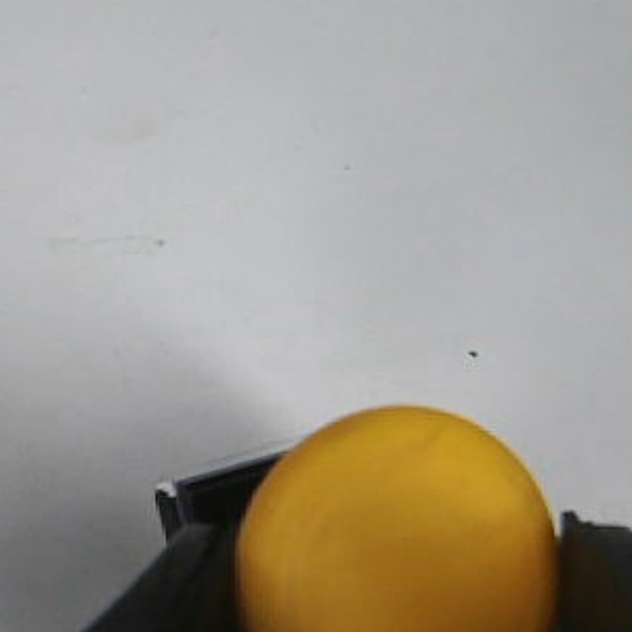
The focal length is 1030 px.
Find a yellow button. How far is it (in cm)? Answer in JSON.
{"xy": [397, 553], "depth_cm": 11.2}
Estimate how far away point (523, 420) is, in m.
0.261
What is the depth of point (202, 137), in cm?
23.9
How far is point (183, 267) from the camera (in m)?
0.236
